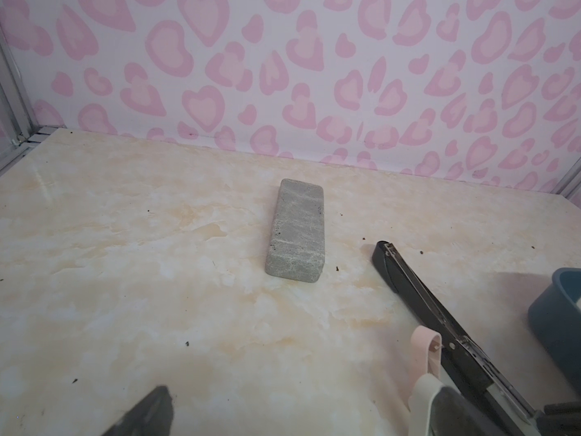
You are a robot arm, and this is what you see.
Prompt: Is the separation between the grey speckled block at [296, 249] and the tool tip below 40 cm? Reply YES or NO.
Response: YES.

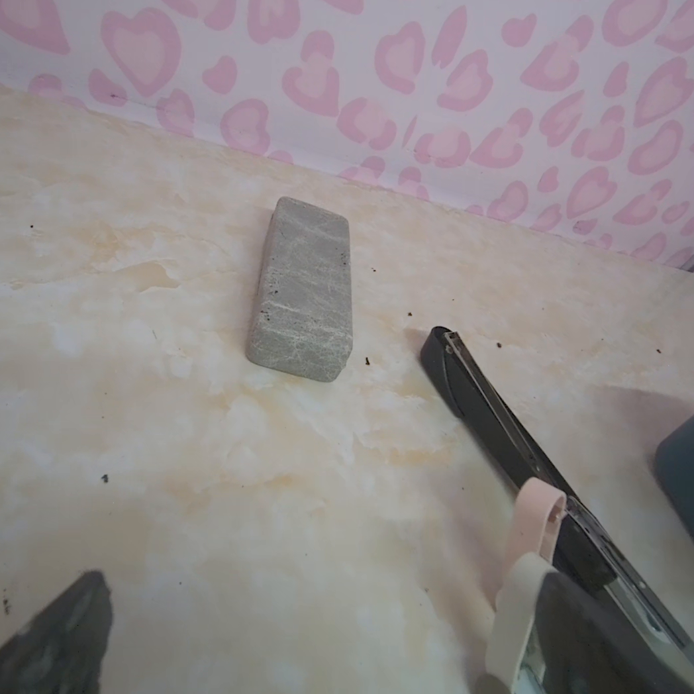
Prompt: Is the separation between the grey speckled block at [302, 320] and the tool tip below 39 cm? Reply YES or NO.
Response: YES.

